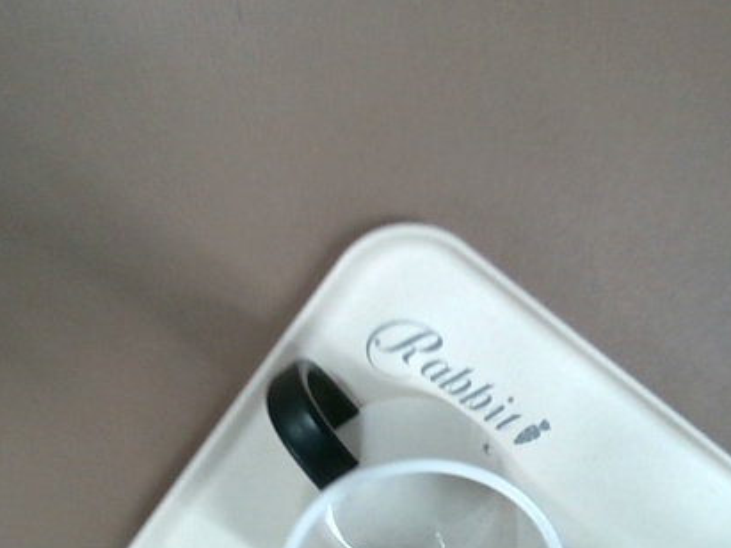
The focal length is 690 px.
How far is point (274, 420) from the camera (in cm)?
22.4
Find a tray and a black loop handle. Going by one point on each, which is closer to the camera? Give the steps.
Tray: pixel (651, 506), depth ≈ 31.0 cm
Black loop handle: pixel (306, 404), depth ≈ 22.3 cm
Compare the depths: 22.3 < 31.0
Closer to the camera: black loop handle
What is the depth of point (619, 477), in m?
0.306
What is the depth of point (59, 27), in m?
0.254
